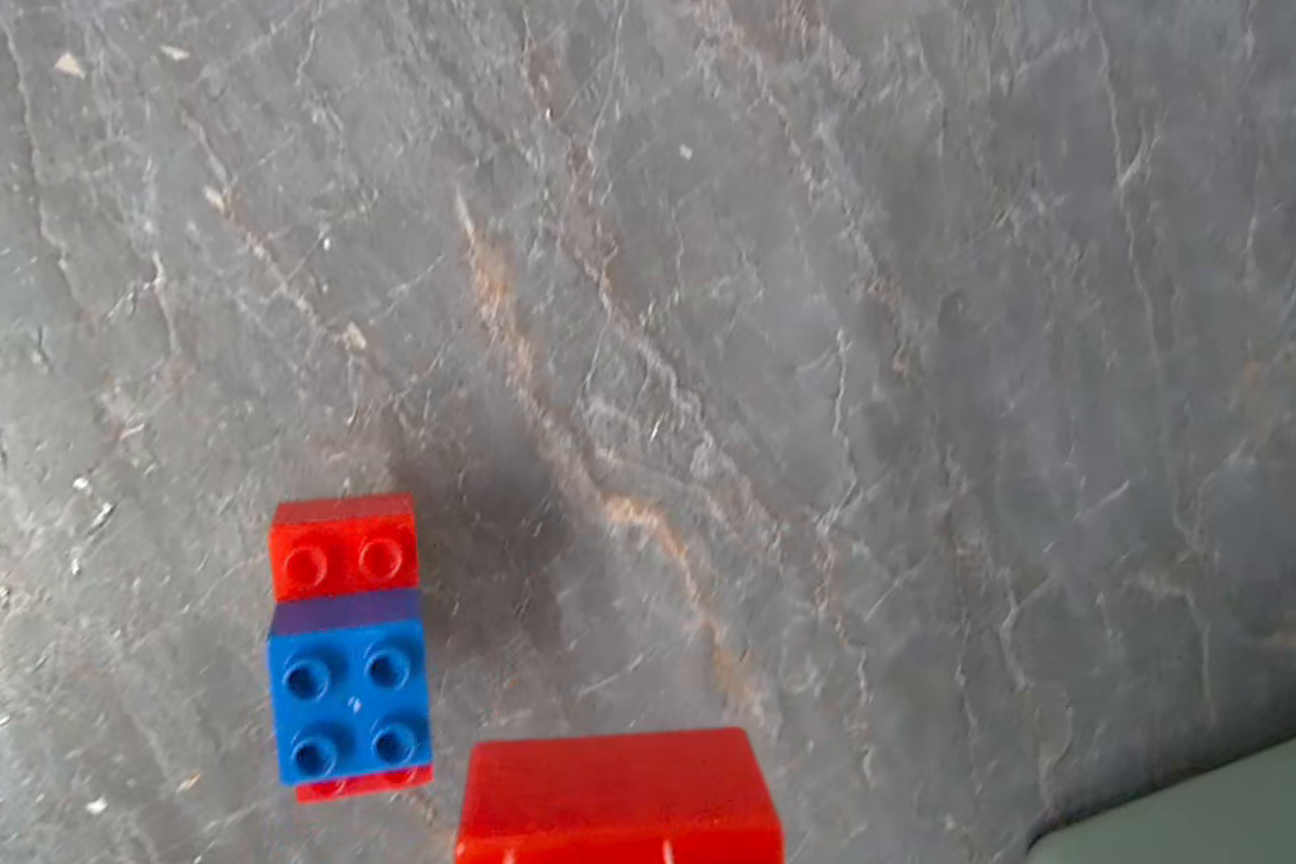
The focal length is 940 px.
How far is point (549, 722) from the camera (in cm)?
29.5
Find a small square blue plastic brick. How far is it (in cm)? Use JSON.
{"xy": [342, 651], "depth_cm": 21.0}
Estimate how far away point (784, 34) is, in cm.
26.8
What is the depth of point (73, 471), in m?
0.25
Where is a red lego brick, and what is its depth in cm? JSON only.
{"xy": [342, 540], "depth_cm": 22.1}
